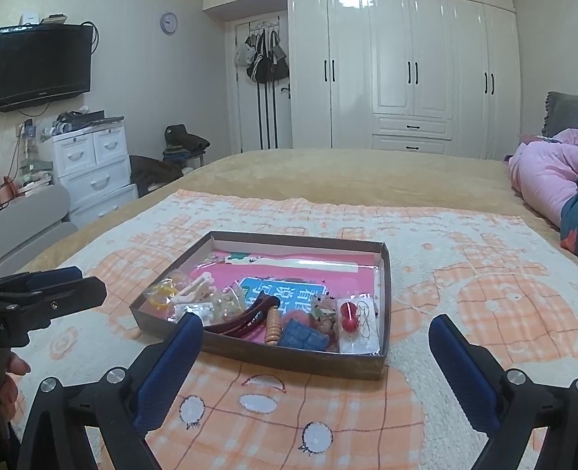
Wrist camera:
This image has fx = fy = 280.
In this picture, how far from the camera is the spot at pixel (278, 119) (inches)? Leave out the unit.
125.6
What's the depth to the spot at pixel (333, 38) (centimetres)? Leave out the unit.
219.7
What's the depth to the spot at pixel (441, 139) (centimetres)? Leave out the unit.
229.3
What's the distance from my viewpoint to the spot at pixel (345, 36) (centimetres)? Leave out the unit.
215.8
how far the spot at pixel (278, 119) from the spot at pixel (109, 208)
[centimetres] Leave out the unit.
234.7
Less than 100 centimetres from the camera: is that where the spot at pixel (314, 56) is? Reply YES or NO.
NO
